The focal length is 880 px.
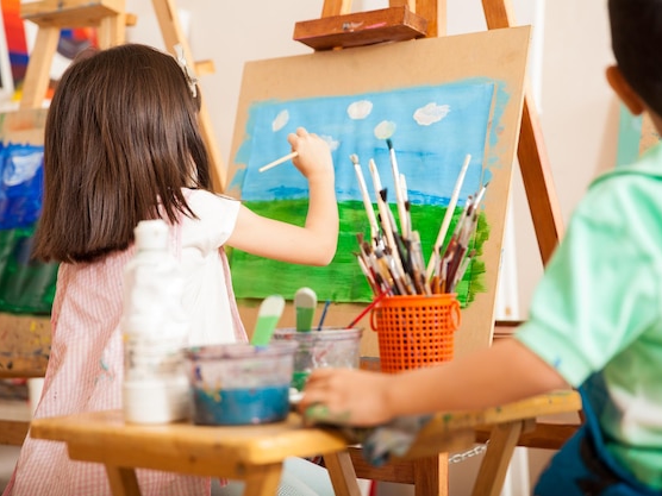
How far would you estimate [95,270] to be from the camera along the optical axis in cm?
134

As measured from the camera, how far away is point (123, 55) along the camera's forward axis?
1401 mm

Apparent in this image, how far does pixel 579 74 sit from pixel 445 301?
1.55 m

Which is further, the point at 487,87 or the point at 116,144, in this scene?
the point at 487,87

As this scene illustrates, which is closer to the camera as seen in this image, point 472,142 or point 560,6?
point 472,142

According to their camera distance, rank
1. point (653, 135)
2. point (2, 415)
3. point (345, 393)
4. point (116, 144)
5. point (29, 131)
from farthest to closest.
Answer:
point (2, 415), point (29, 131), point (653, 135), point (116, 144), point (345, 393)

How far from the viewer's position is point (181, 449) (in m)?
0.82

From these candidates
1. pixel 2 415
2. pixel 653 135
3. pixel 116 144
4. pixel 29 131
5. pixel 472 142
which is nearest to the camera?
pixel 116 144

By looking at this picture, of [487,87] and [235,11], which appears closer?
[487,87]

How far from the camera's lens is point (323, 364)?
105 centimetres

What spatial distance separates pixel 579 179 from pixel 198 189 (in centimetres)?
142

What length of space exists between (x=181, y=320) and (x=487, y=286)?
0.73 meters

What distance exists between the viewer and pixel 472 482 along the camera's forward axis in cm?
234

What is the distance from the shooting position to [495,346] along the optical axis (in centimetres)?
81

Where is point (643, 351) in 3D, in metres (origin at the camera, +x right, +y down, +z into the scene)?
(0.30, 0.10, 0.84)

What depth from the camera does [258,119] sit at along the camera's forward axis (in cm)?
190

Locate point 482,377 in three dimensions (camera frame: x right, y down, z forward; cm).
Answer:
(14, 12, 80)

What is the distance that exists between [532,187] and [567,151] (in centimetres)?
82

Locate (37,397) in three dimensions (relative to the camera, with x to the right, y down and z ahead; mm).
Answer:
(-911, 466, 2734)

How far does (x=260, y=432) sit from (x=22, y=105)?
6.14 feet

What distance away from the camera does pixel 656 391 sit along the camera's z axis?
2.75ft

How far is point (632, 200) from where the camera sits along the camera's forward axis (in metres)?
0.82

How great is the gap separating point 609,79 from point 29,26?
2372mm
